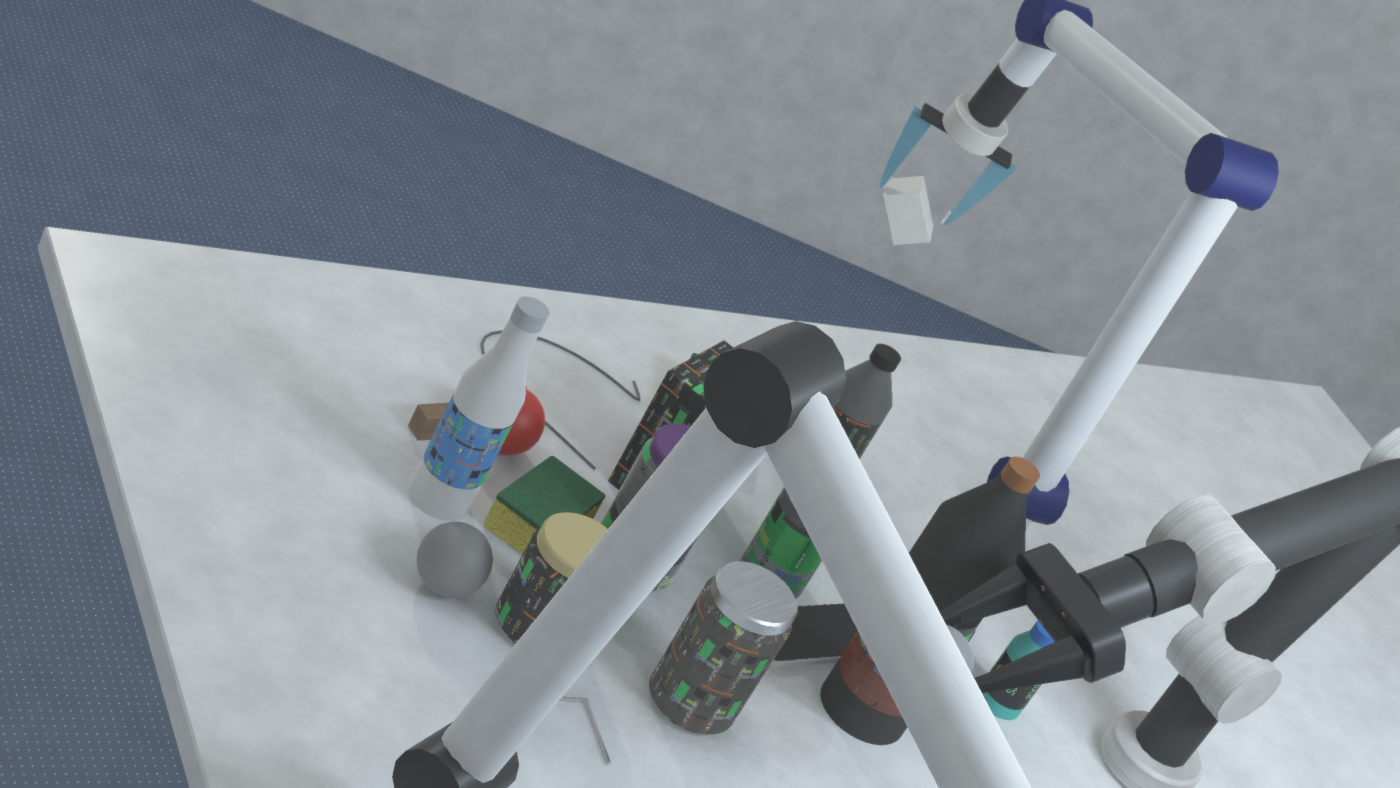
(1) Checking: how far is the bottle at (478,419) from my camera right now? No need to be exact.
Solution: ~2.0 m.
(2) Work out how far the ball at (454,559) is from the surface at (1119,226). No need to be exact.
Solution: ~3.0 m.
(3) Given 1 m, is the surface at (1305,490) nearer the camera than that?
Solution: No.
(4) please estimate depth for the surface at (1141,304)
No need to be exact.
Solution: ~2.1 m.
